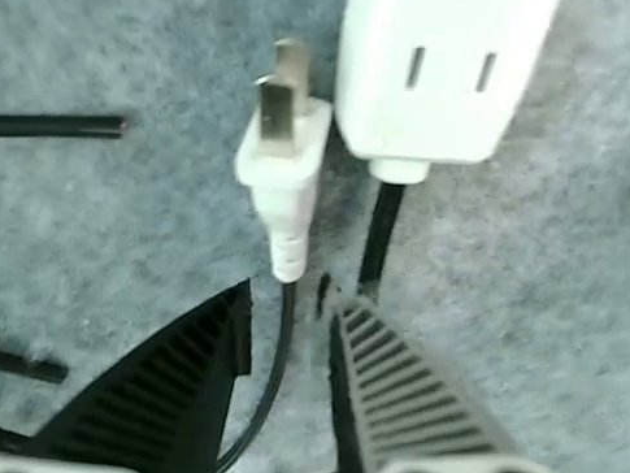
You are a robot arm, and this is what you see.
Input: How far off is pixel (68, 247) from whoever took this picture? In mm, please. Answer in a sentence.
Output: That's 128 mm.
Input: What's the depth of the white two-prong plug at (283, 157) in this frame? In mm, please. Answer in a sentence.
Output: It's 98 mm away.
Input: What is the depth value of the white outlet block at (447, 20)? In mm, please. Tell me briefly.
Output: Depth: 87 mm.
